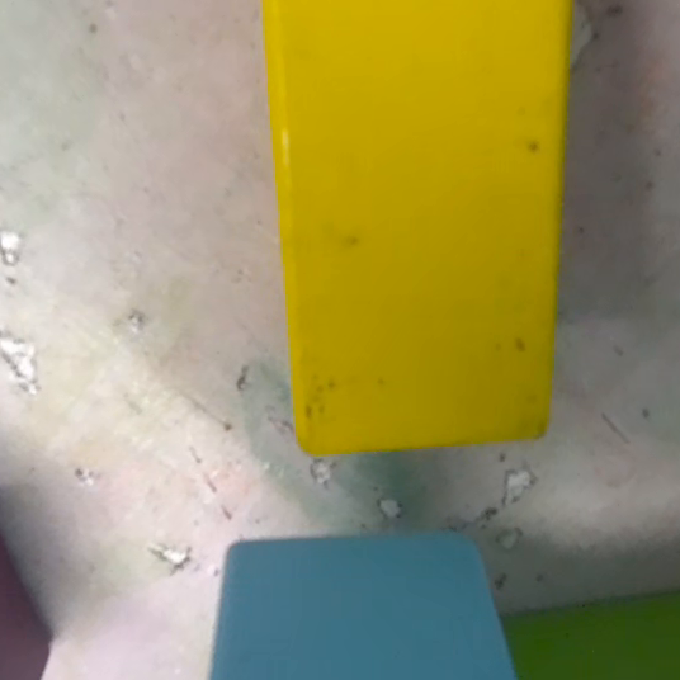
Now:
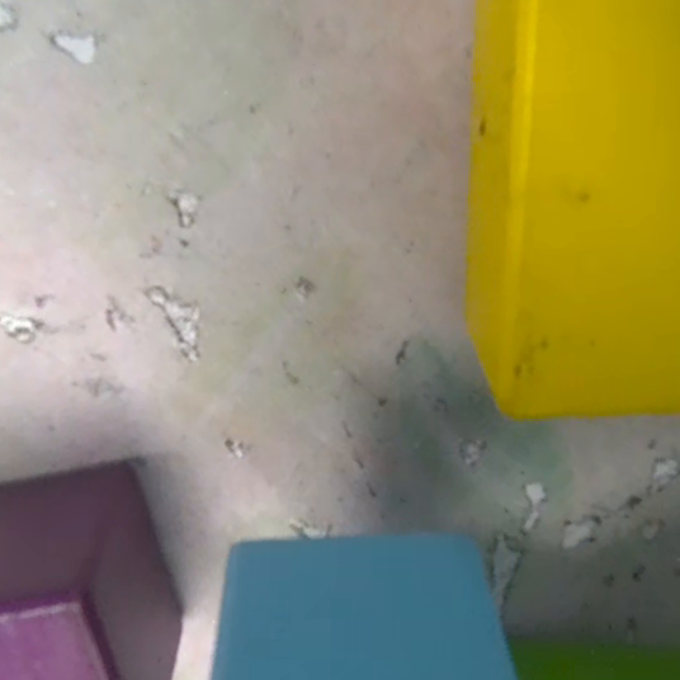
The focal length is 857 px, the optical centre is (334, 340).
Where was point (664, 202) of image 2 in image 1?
[434, 242]
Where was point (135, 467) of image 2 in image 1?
out of view
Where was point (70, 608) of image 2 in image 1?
out of view
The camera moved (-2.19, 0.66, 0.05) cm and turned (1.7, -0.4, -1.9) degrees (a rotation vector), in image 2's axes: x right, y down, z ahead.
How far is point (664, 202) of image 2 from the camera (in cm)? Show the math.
Match in image 1: (434, 242)
Lens distortion: small, but non-square pixels can throw off triangulation
Depth ≈ 8.5 cm
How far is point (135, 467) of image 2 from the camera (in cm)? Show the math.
Match in image 1: out of view, so can't triangulate
Depth ≈ 12.5 cm
